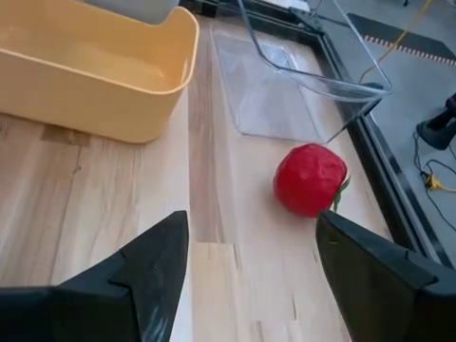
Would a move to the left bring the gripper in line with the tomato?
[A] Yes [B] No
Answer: [B] No
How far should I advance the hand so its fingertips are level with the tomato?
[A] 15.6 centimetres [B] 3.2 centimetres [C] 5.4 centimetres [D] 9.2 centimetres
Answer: [A] 15.6 centimetres
